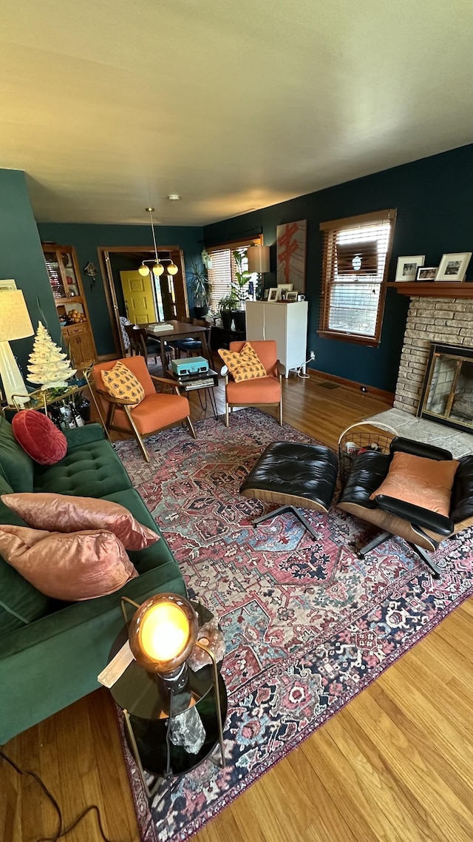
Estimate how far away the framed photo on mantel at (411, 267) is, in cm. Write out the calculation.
Edges: (396, 266), (424, 265)
True size ≈ 29.3 cm
Size in pixels = sqrt((424 - 396)^2 + (266 - 265)^2) = 28 px
Focal length ≈ 340 px
Depth = focal length * true size / size in pixels = 340 * 29.3 / 28 = 355.8 cm
